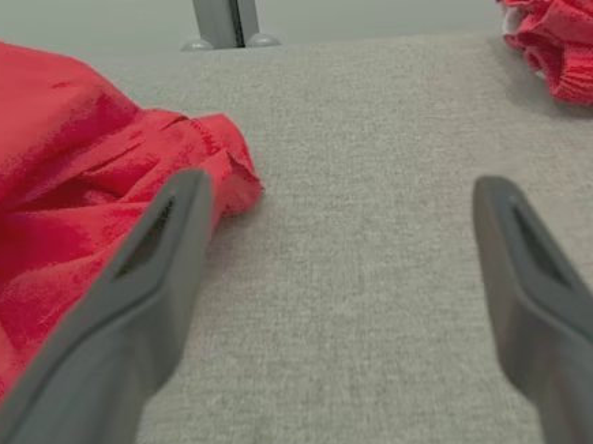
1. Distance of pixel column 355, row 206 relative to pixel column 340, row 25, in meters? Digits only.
0.461
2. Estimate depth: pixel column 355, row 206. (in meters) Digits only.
0.253
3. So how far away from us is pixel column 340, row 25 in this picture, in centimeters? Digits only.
66.9
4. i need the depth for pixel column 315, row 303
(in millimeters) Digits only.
219
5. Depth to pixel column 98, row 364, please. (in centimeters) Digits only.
7.5
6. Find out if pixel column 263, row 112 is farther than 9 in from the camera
yes
